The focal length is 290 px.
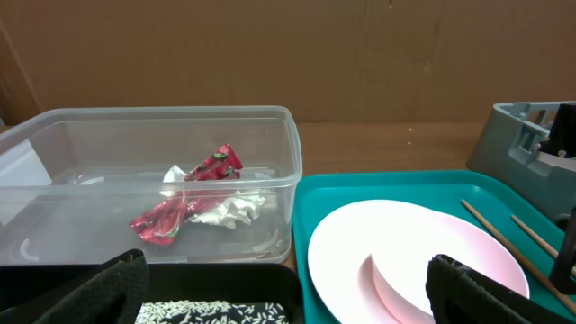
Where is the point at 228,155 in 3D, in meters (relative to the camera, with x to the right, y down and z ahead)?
(-0.067, -0.008, 0.320)

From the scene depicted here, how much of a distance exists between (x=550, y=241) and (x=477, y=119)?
1.271 ft

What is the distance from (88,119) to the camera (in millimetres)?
380

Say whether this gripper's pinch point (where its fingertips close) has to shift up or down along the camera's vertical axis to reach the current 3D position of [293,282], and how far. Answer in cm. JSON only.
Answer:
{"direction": "down", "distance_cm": 6.6}

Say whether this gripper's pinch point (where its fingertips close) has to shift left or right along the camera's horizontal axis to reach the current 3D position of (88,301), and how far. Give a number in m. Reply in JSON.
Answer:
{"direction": "left", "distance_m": 0.046}

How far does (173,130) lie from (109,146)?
93mm

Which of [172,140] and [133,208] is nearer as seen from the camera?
[133,208]

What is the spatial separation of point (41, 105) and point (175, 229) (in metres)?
0.564

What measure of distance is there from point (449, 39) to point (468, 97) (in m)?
0.138

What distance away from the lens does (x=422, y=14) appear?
52.8cm

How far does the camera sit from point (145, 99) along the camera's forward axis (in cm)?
59.7

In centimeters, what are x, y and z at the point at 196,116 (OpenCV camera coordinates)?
(-12.4, -6.2, 39.2)

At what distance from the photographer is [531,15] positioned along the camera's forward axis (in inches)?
21.21

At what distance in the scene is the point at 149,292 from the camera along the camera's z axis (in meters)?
0.251

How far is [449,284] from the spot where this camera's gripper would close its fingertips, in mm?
49

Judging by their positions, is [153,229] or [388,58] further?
[388,58]

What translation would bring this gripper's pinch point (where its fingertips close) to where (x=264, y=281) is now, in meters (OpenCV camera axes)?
(-0.020, 0.068, 0.155)

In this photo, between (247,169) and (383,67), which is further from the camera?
(383,67)

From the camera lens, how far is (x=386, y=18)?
52.7cm

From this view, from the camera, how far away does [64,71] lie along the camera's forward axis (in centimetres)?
57.0

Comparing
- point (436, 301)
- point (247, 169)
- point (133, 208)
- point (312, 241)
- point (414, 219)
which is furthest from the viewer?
point (247, 169)

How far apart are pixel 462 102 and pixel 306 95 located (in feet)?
1.098

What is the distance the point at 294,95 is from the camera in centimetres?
59.7

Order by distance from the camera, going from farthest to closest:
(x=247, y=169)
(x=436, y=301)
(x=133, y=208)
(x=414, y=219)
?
(x=247, y=169)
(x=414, y=219)
(x=133, y=208)
(x=436, y=301)

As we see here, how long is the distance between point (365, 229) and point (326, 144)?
9.55 inches

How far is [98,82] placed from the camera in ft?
1.902

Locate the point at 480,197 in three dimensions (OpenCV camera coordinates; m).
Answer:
(0.265, 0.048, 0.401)
